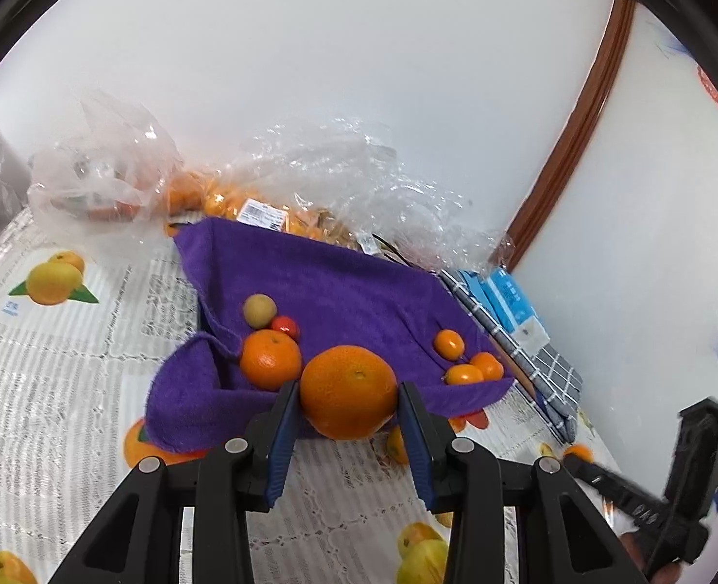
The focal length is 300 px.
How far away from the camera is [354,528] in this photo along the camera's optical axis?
134mm

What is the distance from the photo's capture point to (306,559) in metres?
0.106

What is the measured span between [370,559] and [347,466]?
0.066 metres

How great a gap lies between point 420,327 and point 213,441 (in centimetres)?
26.7

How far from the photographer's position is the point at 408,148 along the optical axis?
0.494 metres

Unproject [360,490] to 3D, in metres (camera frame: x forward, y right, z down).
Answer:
(0.159, 0.002, 0.125)

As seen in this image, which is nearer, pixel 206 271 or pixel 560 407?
pixel 206 271

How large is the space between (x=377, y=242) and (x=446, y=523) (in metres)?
0.375

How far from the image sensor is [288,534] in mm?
116

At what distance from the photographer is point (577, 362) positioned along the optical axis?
571 millimetres

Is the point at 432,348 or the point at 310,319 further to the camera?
the point at 432,348

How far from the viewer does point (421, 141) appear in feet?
1.623

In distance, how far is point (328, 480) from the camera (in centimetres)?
15.6

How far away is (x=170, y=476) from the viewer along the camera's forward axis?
0.061 m

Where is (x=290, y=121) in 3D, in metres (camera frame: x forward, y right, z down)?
(0.386, -0.099, -0.256)

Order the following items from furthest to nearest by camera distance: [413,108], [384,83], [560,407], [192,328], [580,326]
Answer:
1. [580,326]
2. [413,108]
3. [384,83]
4. [560,407]
5. [192,328]

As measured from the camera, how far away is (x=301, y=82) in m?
0.355

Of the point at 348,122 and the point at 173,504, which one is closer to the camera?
the point at 173,504

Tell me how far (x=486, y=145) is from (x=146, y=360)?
67.7cm

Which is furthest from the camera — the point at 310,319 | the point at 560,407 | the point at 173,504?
the point at 560,407

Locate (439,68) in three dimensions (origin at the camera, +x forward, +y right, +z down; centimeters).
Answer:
(40.8, 14.6, -40.1)

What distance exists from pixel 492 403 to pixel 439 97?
1.658 ft

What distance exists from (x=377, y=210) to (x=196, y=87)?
1.139ft
